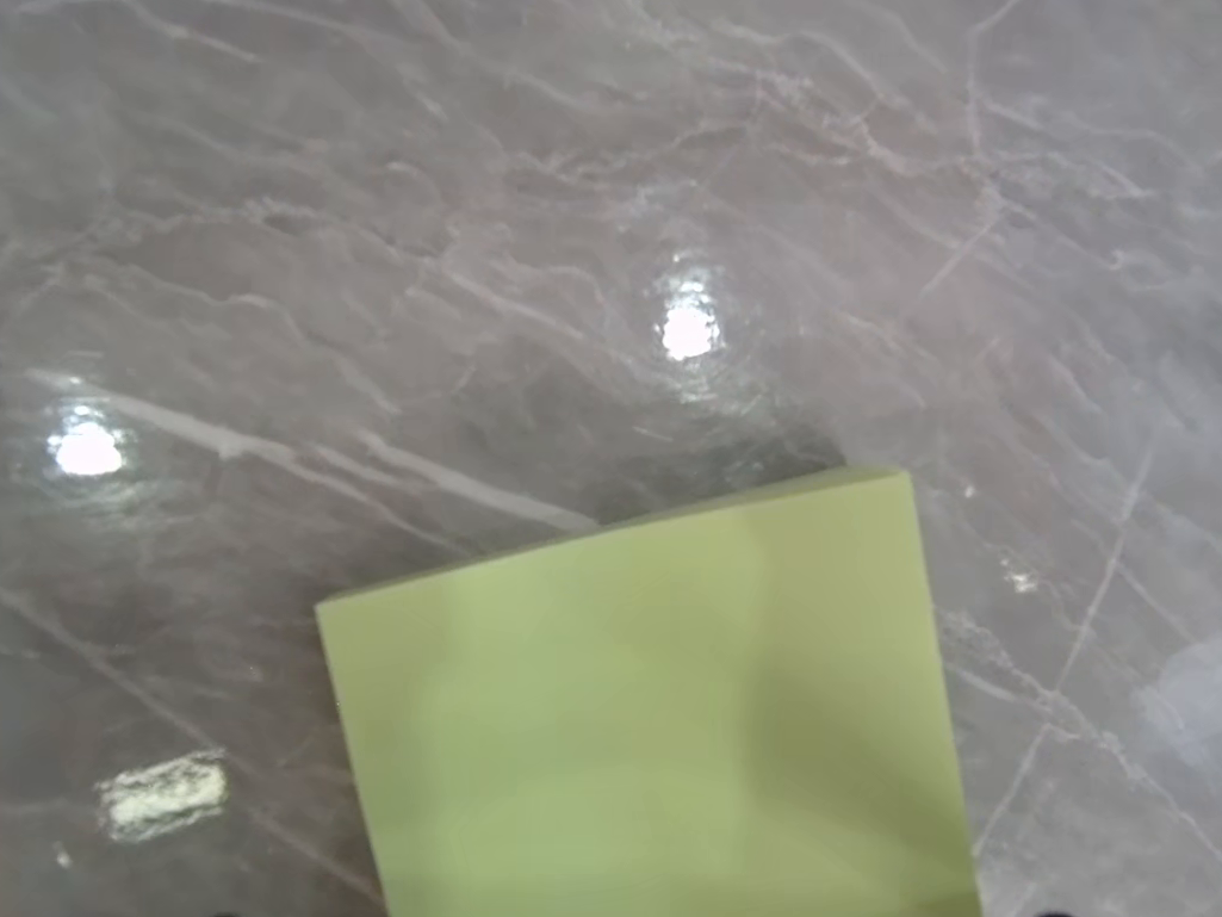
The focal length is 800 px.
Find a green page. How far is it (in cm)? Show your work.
Position in the image: (641, 711)
Endpoints: (381, 876), (957, 779)
Size in the image = √((957 - 381)² + (876 - 779)²) = 584 px
Actual size ≈ 7.3 cm
Distance from the camera = focal length × actual size / size in the image = 800 × 7.3 / 584 = 10.0 cm
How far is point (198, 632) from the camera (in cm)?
10.6
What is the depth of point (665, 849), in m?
0.102
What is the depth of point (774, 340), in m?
0.116
